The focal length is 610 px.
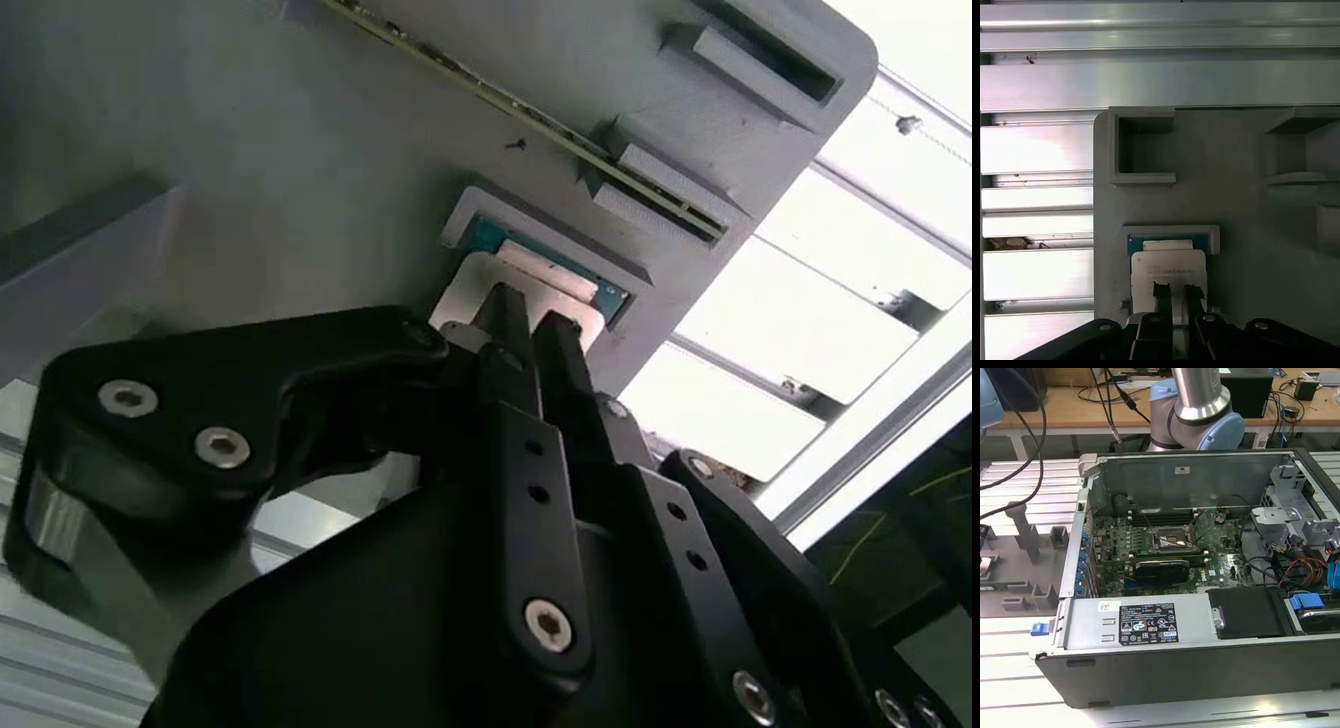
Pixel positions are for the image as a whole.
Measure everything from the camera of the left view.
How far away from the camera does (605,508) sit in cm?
10.2

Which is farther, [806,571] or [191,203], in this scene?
[191,203]

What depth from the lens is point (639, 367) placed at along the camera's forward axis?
0.189 m

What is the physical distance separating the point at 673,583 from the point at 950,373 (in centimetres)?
17.1

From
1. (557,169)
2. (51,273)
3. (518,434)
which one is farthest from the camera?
(557,169)

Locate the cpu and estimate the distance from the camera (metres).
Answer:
(467, 291), 0.162 metres

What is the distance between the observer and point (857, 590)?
1.439 m

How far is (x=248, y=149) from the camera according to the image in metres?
0.159

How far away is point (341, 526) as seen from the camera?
240 millimetres

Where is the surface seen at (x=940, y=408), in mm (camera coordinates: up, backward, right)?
(-15, -199, 151)

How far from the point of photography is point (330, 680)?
5.7 centimetres

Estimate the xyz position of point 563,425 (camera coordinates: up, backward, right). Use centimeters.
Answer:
(-1.3, -12.4, 1.6)

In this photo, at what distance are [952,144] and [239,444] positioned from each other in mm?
189

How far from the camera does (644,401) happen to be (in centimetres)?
20.3

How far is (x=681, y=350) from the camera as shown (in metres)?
0.193

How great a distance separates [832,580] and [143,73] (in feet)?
5.452

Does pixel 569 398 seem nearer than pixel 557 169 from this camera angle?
Yes

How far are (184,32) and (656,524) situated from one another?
15.4cm
